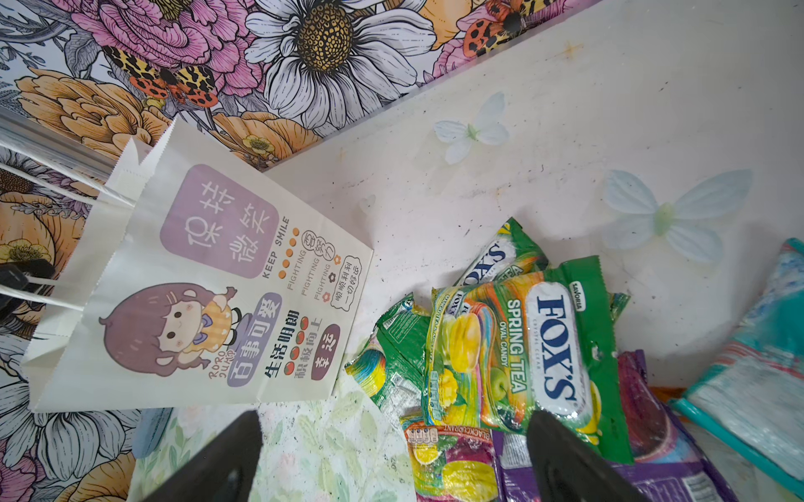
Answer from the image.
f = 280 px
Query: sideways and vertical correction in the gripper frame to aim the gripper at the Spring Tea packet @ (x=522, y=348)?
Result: Right by 10.3 centimetres, down by 7.4 centimetres.
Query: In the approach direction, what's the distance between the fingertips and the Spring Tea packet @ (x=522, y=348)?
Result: 11.6 centimetres.
